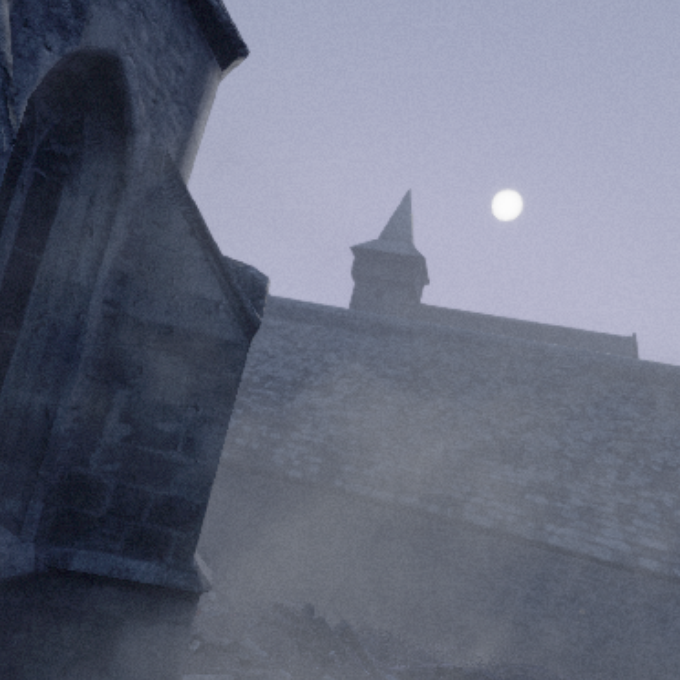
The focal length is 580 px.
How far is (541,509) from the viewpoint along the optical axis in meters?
13.9

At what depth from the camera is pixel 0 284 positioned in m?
4.64

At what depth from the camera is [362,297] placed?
34.3 metres

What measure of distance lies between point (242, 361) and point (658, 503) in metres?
12.8

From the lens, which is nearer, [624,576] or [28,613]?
[28,613]

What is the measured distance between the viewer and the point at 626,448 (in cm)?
1583

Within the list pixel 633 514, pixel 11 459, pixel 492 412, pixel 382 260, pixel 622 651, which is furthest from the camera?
pixel 382 260

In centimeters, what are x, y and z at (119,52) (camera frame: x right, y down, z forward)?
(-172, -222, 482)

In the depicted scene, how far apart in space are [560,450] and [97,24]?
578 inches

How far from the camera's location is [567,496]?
14294 mm

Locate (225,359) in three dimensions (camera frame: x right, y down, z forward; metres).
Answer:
(-1.10, 0.21, 5.70)

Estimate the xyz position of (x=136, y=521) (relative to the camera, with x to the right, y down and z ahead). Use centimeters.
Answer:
(-189, 171, 531)

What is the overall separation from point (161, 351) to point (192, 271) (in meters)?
0.83

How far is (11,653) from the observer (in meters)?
4.72

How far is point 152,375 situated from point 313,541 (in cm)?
1016

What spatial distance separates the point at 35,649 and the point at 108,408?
2.17m

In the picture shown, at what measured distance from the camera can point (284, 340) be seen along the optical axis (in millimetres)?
20863

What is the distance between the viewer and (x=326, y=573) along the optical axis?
14.2 metres

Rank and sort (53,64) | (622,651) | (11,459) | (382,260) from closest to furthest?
(53,64) → (11,459) → (622,651) → (382,260)

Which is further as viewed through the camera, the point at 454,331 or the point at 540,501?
the point at 454,331

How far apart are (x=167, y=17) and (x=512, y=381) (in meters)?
15.6

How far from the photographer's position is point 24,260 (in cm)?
483
